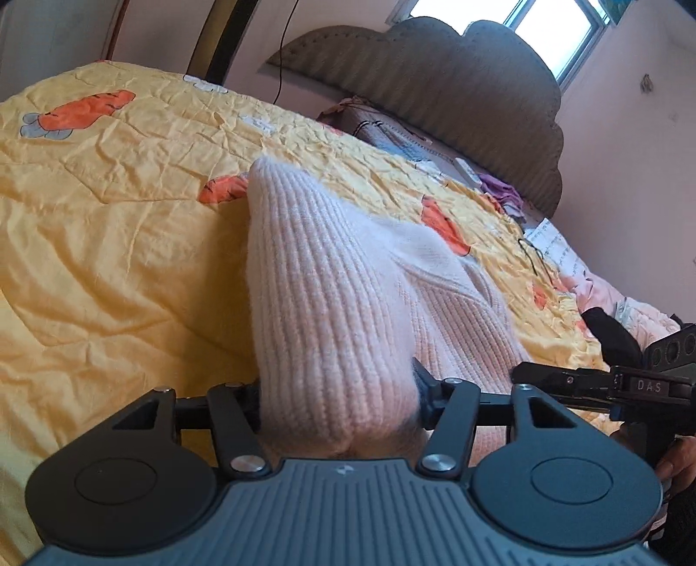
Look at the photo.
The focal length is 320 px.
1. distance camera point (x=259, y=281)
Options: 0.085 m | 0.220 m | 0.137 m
0.137 m
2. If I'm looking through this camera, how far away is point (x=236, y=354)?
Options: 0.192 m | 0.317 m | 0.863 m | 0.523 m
0.192 m
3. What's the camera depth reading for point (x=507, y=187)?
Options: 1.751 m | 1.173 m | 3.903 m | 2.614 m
1.173 m
